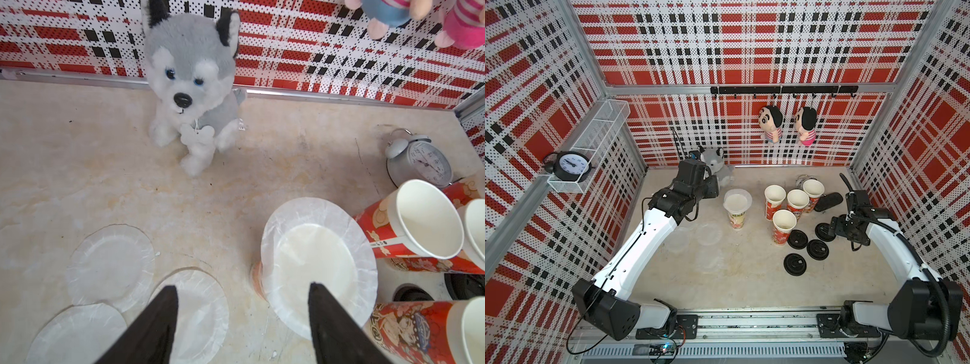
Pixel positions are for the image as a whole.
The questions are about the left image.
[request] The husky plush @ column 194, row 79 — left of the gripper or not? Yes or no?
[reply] Yes.
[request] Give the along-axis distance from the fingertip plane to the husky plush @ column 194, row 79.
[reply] Approx. 22.3 centimeters.
